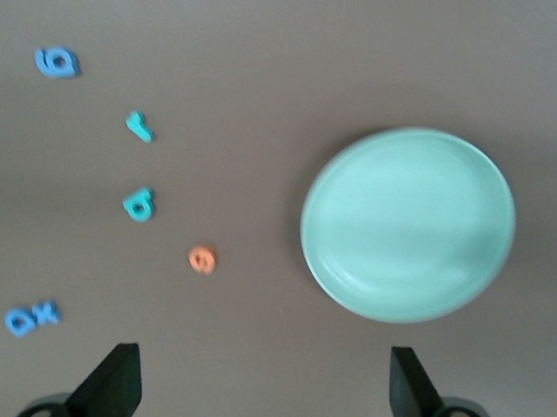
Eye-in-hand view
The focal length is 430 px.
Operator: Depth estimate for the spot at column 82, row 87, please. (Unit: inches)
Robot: 15.6 inches
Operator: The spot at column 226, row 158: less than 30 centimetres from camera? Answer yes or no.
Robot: no
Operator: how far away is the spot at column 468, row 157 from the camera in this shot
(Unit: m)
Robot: 0.373 metres
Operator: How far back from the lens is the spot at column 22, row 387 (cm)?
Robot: 54.1 centimetres
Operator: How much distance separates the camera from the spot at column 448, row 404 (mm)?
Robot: 112 millimetres
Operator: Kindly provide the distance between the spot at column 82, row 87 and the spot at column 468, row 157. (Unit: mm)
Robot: 358 millimetres
